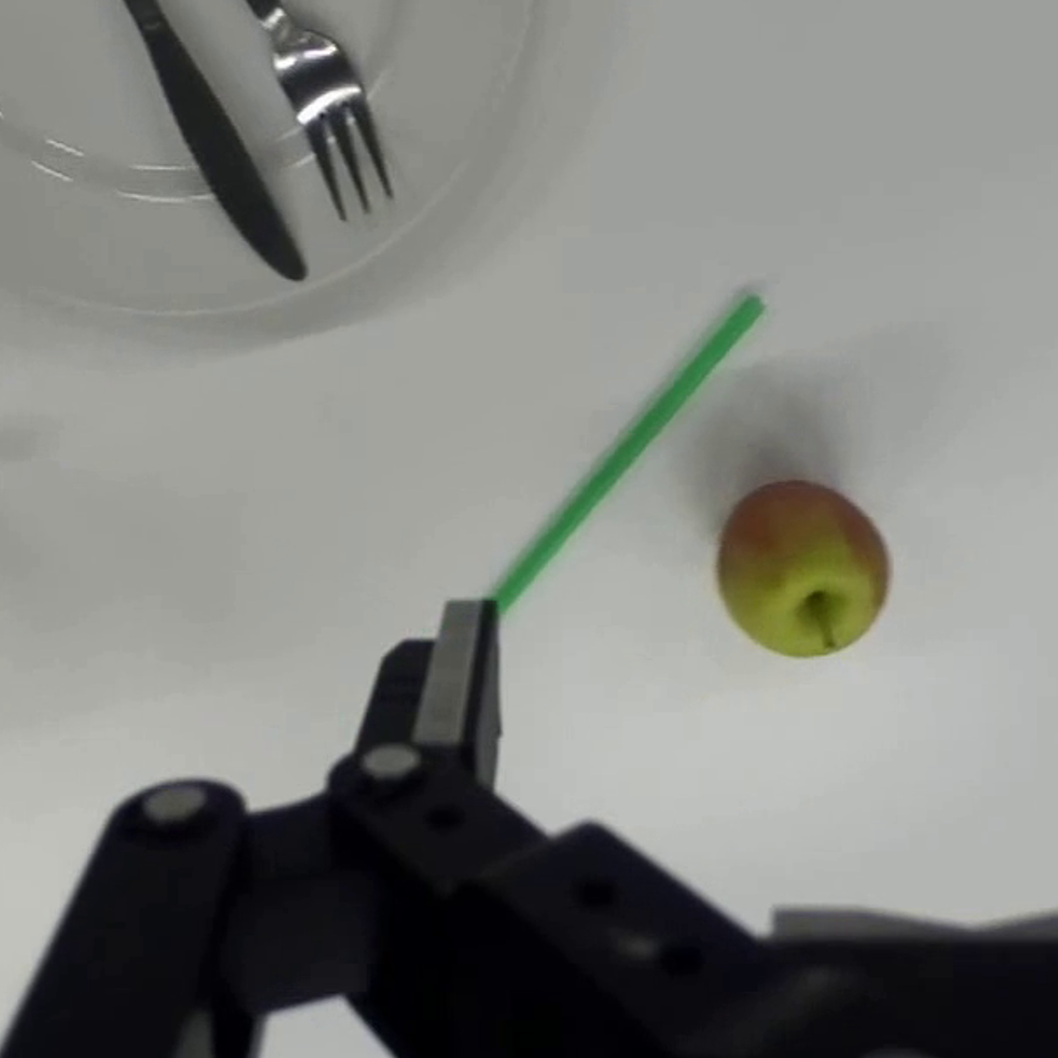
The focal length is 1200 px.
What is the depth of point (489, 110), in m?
0.398
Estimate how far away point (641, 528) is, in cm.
50.0
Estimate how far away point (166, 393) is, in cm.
45.9
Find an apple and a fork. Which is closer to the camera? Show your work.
Apple: at (803, 570), depth ≈ 44.2 cm
Fork: at (322, 86), depth ≈ 39.3 cm
Comparison: 39.3 < 44.2
Closer to the camera: fork
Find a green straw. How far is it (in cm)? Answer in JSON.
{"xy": [749, 308], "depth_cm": 45.7}
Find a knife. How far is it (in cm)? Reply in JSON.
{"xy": [213, 142], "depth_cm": 39.6}
